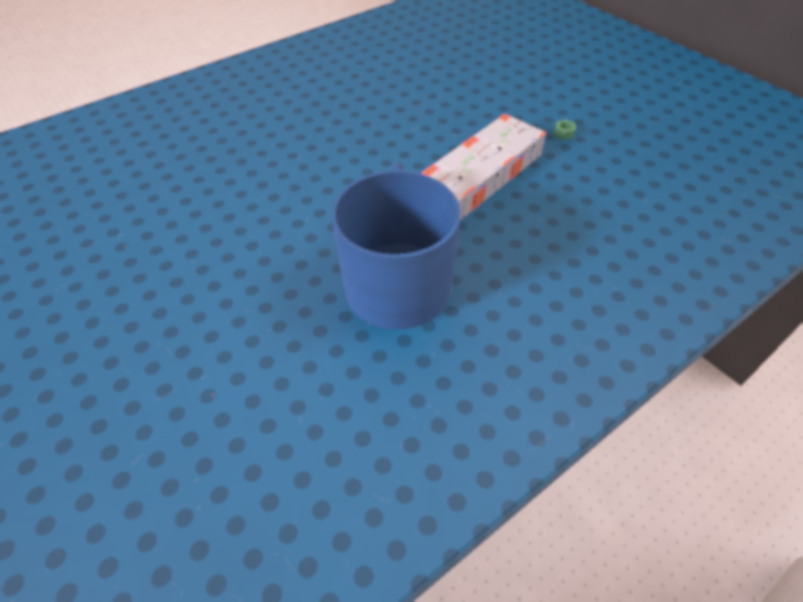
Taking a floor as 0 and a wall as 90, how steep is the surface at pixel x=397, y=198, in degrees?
89
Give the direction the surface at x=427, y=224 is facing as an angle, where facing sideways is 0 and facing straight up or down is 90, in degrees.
1
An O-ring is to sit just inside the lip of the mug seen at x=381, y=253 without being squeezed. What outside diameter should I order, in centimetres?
8.3
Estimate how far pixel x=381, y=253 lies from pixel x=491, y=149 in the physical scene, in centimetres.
15.3
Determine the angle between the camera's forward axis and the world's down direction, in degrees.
39
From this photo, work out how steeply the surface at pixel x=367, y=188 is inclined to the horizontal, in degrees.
89
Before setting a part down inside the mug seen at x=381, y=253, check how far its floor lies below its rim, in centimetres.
7.3
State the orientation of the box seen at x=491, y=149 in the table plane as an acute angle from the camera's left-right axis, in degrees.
47
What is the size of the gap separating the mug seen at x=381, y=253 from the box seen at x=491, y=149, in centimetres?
2.1
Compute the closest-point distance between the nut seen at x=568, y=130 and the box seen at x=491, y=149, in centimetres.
3.7
